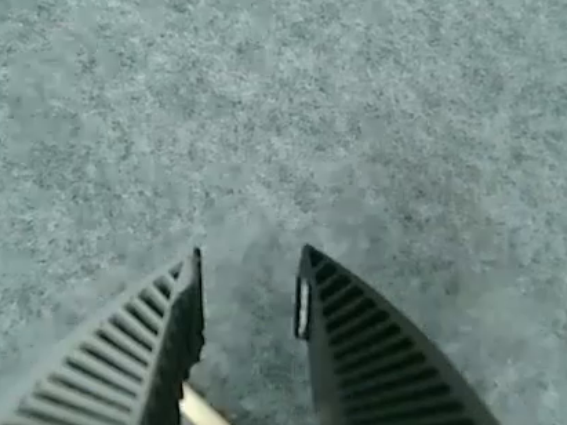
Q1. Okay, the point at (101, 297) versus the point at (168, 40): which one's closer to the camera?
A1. point at (101, 297)

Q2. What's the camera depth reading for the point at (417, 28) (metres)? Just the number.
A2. 0.219

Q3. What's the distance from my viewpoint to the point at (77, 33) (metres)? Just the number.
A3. 0.192

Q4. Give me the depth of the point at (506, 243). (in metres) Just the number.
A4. 0.201

